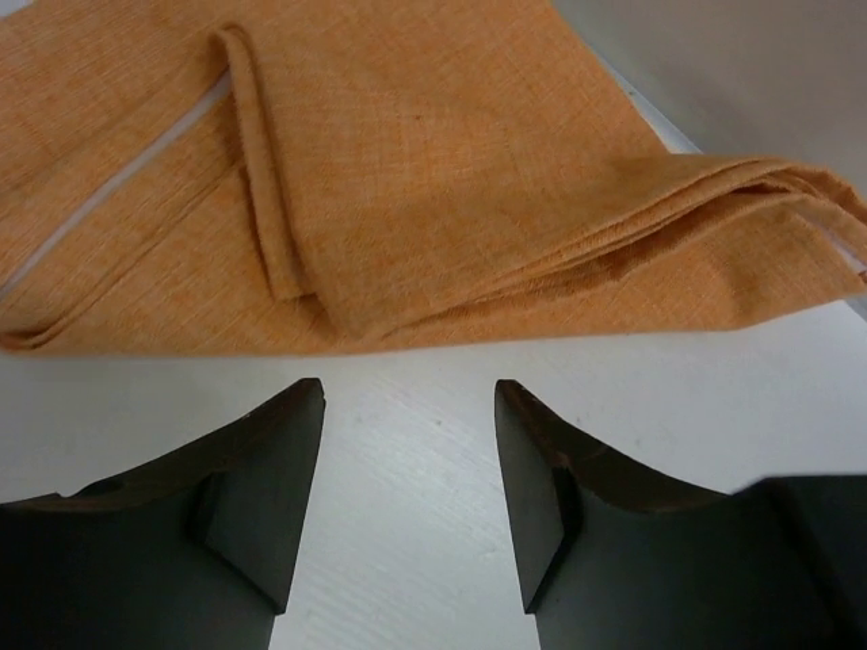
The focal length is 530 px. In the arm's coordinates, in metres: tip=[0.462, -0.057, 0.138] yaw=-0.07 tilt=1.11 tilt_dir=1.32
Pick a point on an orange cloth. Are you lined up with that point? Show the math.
Orange cloth: pixel (420, 172)
Spot straight below the gripper: (341, 409)
Gap right in the picture ≈ 0.029 m
Gap up in the picture ≈ 0.114 m
Picture right, in the arm's axes = (cos(yaw), sin(yaw)) = (cos(-0.07), sin(-0.07)) = (0.998, -0.070)
Picture up, in the arm's axes = (-sin(yaw), cos(yaw)) = (0.070, 0.998)
Move = gap right * picture right + gap up * picture up = 0.029 * (0.998, -0.070) + 0.114 * (0.070, 0.998) = (0.037, 0.112) m
New position = tip + move = (0.462, -0.057) + (0.037, 0.112) = (0.499, 0.055) m
Length of the move = sqrt(0.037^2 + 0.112^2) = 0.118 m
Lined up (within 0.02 m)? 0.118 >= 0.02, so no
